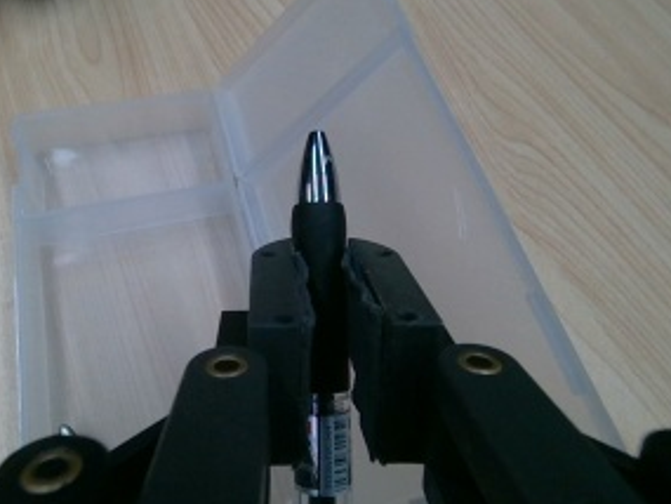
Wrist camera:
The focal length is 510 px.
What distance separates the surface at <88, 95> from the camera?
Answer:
around 0.20 m
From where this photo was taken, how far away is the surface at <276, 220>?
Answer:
around 0.19 m
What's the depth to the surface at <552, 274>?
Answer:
around 0.20 m
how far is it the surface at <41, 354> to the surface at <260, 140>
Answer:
around 0.11 m
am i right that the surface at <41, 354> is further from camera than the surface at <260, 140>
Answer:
no
